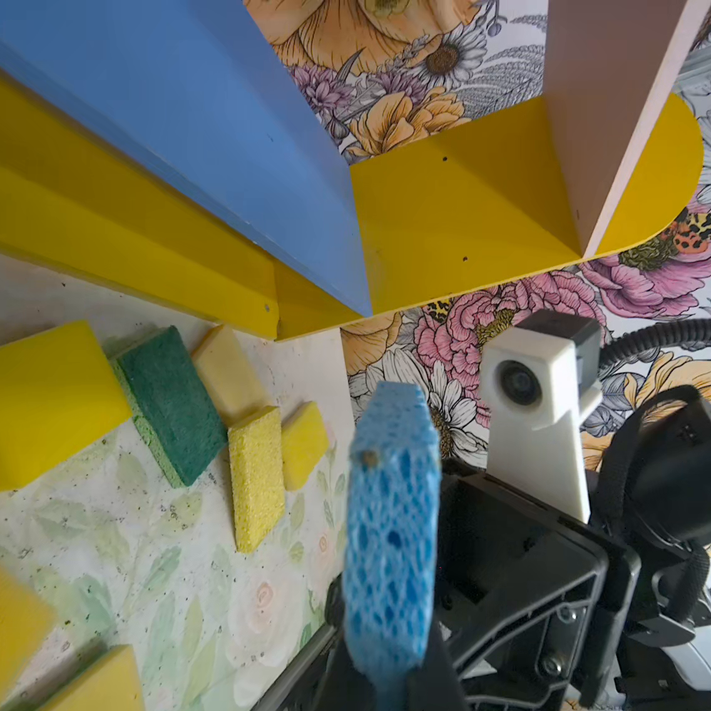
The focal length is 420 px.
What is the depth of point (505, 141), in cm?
51.7
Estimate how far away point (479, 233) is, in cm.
51.4
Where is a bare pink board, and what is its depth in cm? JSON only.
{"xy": [617, 45], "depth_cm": 26.4}
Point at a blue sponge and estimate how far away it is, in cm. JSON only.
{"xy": [383, 465], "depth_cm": 6.4}
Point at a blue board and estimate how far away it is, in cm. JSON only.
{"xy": [166, 74], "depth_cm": 23.3}
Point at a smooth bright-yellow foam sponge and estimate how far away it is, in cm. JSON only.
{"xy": [29, 400], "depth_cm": 24.3}
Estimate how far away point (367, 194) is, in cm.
56.3
